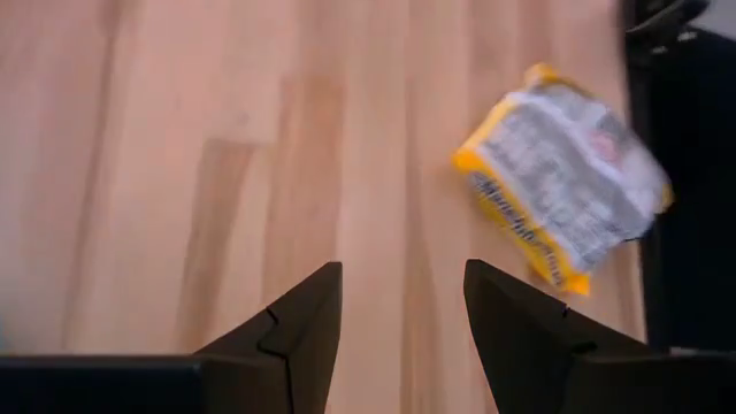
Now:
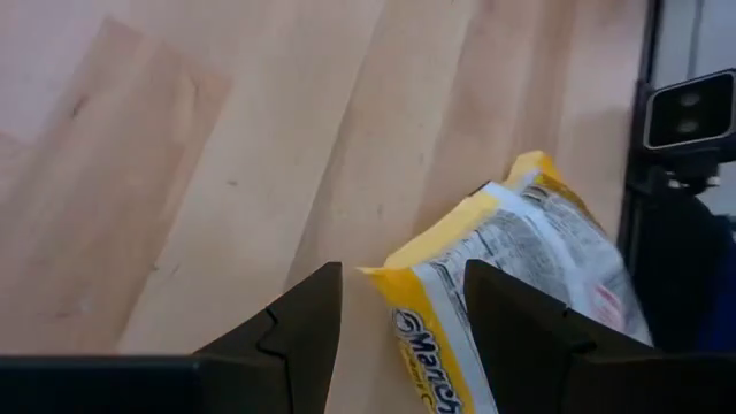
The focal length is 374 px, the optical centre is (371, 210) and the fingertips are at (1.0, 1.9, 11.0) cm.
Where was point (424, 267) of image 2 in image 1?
[480, 146]
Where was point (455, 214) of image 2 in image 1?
[491, 115]
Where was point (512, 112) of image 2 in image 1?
[514, 42]
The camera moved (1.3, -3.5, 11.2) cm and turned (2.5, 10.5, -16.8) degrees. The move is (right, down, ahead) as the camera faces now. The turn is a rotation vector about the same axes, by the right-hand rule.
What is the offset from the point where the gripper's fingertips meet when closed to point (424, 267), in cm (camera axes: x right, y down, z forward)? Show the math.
Match in image 1: (480, 146)
Lens distortion: small
Without the rotation = (480, 146) rotated by (-2.5, -10.5, 16.8) degrees = (420, 188)
Shift in y = 188 - 267 = -79 px
Pixels from centre = 188 - 210 = -22 px
Depth = (focal length * move down - pixels from centre * move ahead) / shift = (374 * (-3.5) - (-22) * 11.2) / (-79) = (-1309 - (-246.4)) / (-79) = -1062.6 / (-79) = 13.5 cm
Right of the camera = (x - centre x) * depth / focal length = (424 - 371) * 13.5 / 374 = 1.9 cm
Down from the camera = (y - centre y) * depth / focal length = (267 - 210) * 13.5 / 374 = 2.1 cm
Offset = (right, down, depth) - fingertips = (1.9, 2.1, 13.5) - (1.0, 1.9, 11.0) = (0.9, 0.2, 2.5) cm
If I closed now, would that point be between the fingertips? no
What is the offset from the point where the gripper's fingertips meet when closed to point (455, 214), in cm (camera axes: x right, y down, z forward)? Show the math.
Match in image 1: (491, 115)
Lens distortion: small
Without the rotation = (491, 115) rotated by (-2.5, -10.5, 16.8) degrees = (438, 163)
Shift in y = 163 - 214 = -51 px
Pixels from centre = 163 - 210 = -47 px
Depth = (focal length * move down - pixels from centre * move ahead) / shift = (374 * (-3.5) - (-47) * 11.2) / (-51) = (-1309 - (-526.4)) / (-51) = -782.6 / (-51) = 15.3 cm
Right of the camera = (x - centre x) * depth / focal length = (455 - 371) * 15.3 / 374 = 3.4 cm
Down from the camera = (y - centre y) * depth / focal length = (214 - 210) * 15.3 / 374 = 0.2 cm
Offset = (right, down, depth) - fingertips = (3.4, 0.2, 15.3) - (1.0, 1.9, 11.0) = (2.4, -1.7, 4.3) cm
If I closed now, would that point be between the fingertips? no
